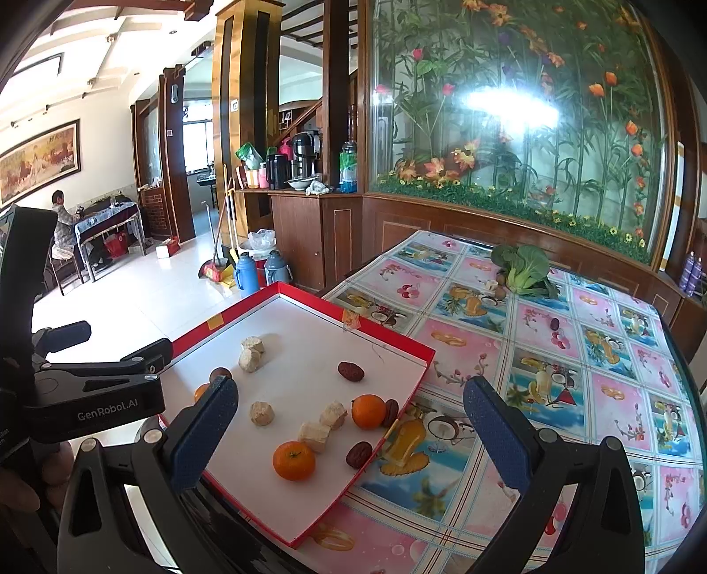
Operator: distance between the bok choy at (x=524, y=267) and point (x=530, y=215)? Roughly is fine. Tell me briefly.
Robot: Just about 94 cm.
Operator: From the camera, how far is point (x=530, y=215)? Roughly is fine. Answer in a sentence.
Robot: It's roughly 111 cm from the lens.
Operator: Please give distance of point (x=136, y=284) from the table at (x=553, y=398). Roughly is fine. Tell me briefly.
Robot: Around 303 cm, point to point.
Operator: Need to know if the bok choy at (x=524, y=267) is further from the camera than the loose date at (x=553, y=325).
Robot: Yes
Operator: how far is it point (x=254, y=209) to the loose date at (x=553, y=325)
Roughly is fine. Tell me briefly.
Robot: Close to 212 cm.
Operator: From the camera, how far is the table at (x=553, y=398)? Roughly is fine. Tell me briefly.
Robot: Roughly 26 cm from the viewpoint.
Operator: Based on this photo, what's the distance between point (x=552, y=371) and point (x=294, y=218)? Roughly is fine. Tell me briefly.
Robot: Roughly 159 cm in a straight line.
